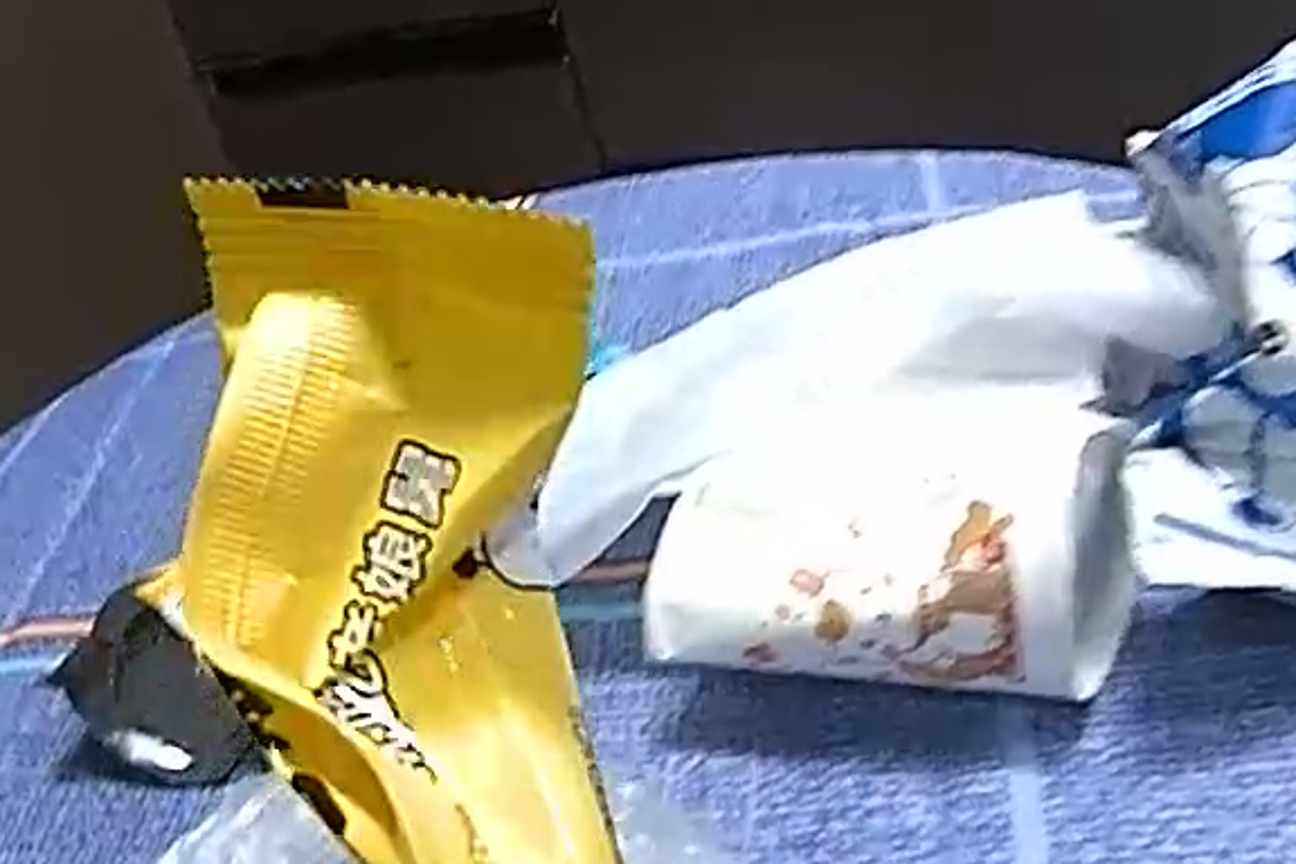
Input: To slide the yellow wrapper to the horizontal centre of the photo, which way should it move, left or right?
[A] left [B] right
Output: B
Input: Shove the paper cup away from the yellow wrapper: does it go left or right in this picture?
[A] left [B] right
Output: B
